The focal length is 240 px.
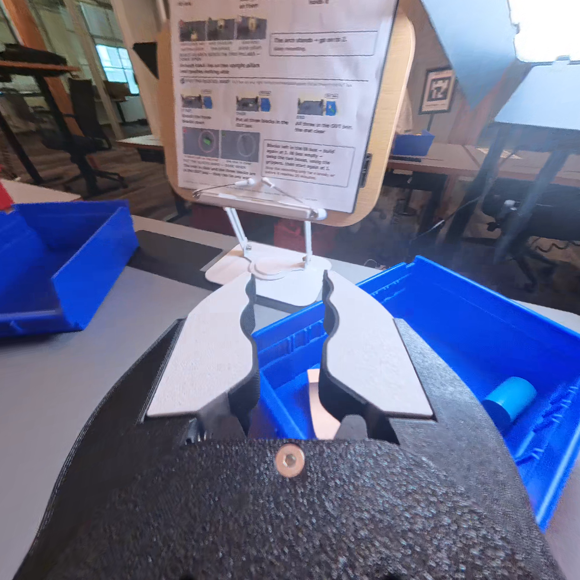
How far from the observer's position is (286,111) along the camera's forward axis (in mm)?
316

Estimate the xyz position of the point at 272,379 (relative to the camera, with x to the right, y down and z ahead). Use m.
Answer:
(-0.021, 0.106, 0.286)

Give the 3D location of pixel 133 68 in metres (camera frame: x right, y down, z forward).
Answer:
(-2.481, -3.524, 3.870)

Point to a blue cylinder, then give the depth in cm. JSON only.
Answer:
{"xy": [508, 401], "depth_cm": 26.3}

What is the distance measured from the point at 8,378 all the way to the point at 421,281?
0.57 metres

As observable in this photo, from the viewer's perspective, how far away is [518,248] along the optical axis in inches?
67.38

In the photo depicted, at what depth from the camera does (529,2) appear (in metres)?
0.27

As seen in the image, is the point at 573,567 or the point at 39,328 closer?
the point at 573,567

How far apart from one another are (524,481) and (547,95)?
478mm

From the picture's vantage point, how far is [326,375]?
72 mm

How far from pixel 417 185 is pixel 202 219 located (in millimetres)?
1687

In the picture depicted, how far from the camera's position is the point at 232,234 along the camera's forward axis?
2.13m

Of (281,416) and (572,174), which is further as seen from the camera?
(572,174)

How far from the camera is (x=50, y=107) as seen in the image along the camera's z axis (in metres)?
2.36

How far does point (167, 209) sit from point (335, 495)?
3092 mm

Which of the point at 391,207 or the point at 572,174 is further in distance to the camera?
the point at 391,207

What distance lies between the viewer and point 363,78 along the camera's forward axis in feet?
0.92

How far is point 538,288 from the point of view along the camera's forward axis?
1681 mm
